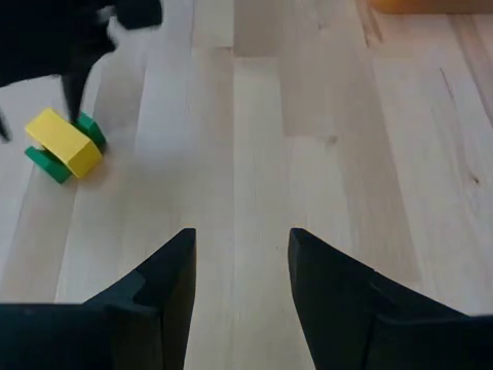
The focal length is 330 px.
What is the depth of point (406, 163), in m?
0.290
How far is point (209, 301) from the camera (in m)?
0.252
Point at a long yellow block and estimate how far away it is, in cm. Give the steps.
Pixel: (59, 137)
Opposite edges: (37, 117), (93, 167)
Apparent span = sqrt((93 - 37)**2 + (167 - 117)**2) = 75 px
True span ~ 6.7 cm
Distance from the camera = focal length * true span / apparent span = 330 * 6.7 / 75 = 29.5 cm
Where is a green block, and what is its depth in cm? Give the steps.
Pixel: (42, 157)
Opposite edges: (31, 147), (66, 179)
Apparent span = sqrt((66 - 31)**2 + (179 - 147)**2) = 47 px
True span ~ 3.9 cm
Distance from the camera = focal length * true span / apparent span = 330 * 3.9 / 47 = 27.4 cm
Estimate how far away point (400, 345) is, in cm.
5.2
